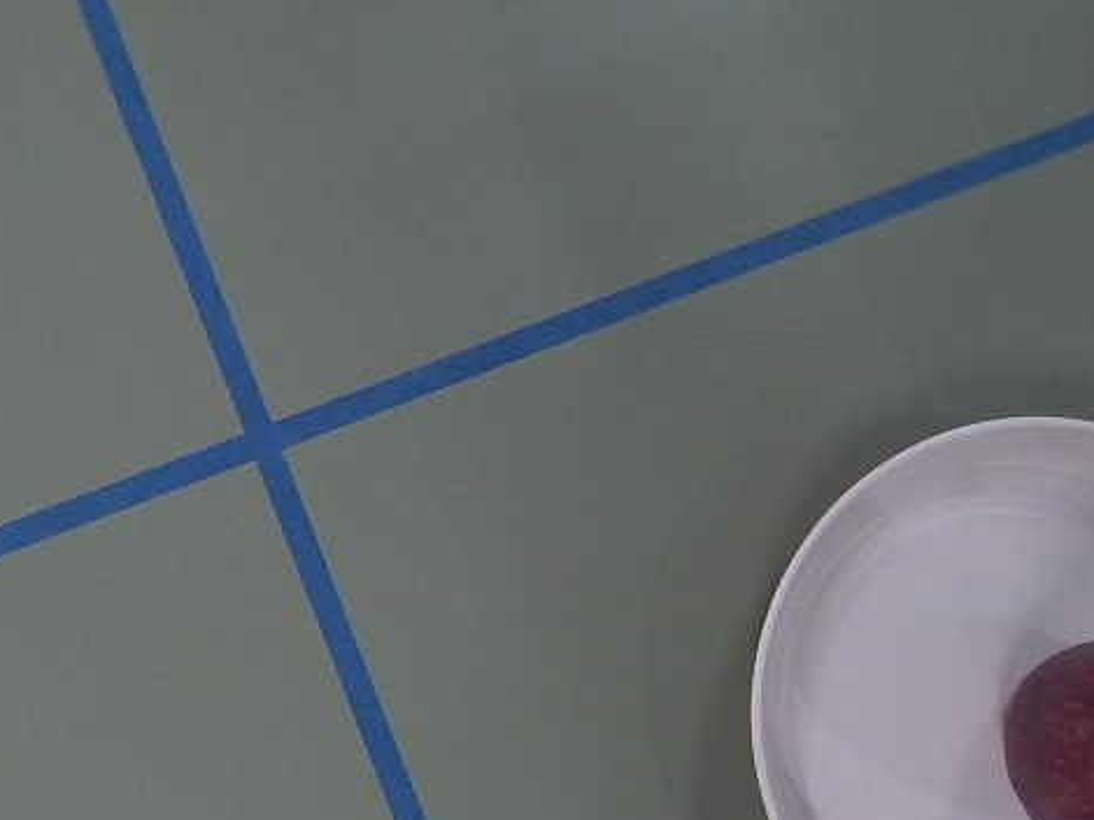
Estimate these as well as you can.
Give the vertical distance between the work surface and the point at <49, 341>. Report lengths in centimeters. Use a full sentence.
The point at <49, 341> is 0.0 centimetres above the work surface.

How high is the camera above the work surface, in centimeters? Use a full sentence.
The lens's height over the work surface is 37.5 centimetres.

